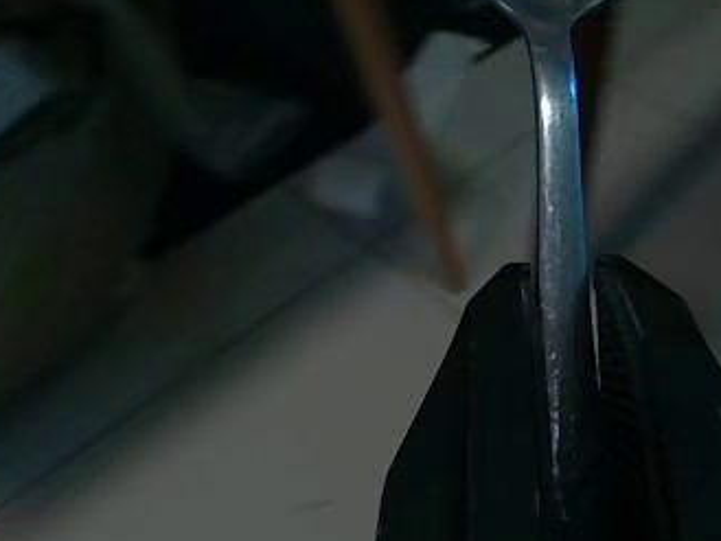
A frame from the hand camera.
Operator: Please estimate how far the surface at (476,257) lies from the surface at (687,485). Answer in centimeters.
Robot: approximately 107.5 centimeters
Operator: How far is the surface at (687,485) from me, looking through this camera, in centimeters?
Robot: approximately 6.9 centimeters
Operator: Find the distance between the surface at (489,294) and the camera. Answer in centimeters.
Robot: approximately 9.4 centimeters
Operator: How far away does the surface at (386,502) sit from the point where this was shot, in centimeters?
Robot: approximately 7.6 centimeters
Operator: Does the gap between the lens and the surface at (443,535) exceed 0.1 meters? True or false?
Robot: false
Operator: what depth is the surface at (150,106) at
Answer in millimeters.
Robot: approximately 1009 millimeters
